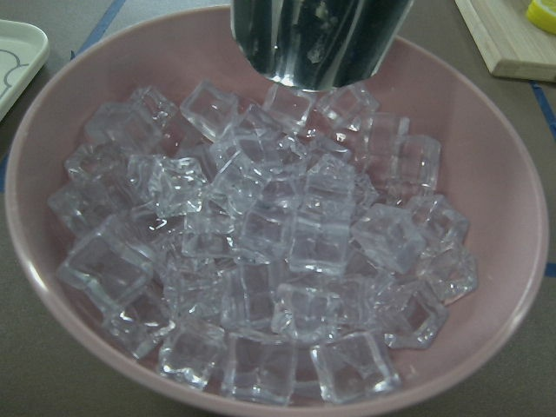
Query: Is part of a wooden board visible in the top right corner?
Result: Yes, the corner of a light wooden board can be seen there.
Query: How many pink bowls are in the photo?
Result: There is one pink bowl.
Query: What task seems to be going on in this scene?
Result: A shiny metal object is being held over a container of clear cubes, apparently to scoop some up or to be placed among them.
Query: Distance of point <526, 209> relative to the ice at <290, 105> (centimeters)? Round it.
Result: 13 cm.
